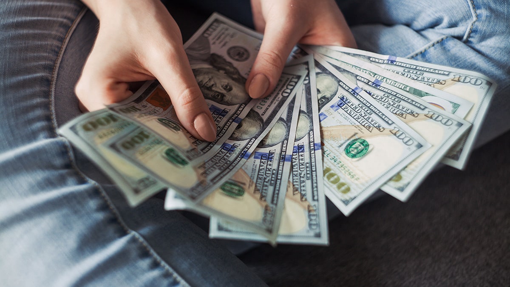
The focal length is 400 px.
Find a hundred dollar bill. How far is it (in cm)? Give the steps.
Pixel: (219, 160)
Opposite edges: (148, 172), (302, 80)
Size in the image = sqrt((302 - 148)^2 + (172 - 80)^2) = 179 px
Physical size: about 10.6 cm
Distance from the camera = focal length * physical size / size in the image = 400 * 10.6 / 179 = 23.7 cm
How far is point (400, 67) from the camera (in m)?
0.292
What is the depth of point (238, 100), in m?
0.304
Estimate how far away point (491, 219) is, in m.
0.374
